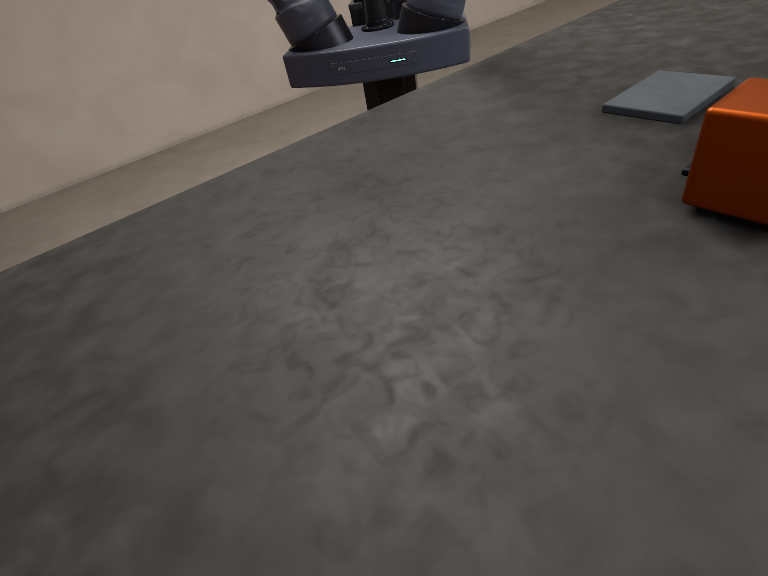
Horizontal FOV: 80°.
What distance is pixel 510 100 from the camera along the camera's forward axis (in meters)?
0.836

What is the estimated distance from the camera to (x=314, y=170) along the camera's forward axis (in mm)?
732

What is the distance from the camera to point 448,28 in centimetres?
108.3

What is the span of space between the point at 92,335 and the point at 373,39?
958mm

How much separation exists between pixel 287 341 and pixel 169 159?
350.6 cm

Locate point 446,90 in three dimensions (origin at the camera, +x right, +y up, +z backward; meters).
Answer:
(0.128, 0.403, -0.939)

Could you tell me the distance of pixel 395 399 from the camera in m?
0.362

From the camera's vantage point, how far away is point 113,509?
327mm

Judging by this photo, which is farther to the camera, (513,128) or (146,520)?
(513,128)

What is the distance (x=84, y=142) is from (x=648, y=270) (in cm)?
384.6

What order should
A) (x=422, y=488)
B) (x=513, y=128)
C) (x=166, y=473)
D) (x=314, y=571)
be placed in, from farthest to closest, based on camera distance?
(x=513, y=128), (x=166, y=473), (x=422, y=488), (x=314, y=571)

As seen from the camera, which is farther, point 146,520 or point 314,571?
point 146,520

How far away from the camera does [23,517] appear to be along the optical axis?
0.333 m

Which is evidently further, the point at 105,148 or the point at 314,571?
the point at 105,148

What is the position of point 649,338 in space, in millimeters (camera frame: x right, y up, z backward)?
(213, -40, -369)

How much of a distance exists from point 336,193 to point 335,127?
275mm

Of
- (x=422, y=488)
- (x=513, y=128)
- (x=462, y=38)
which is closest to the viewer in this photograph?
(x=422, y=488)

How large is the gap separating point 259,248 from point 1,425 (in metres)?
0.300

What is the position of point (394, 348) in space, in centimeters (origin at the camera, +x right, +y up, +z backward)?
(0.9, -5.3, -40.5)

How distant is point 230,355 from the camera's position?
1.414 ft

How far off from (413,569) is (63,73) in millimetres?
3852

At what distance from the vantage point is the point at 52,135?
3142mm

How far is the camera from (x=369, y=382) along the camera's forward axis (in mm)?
379
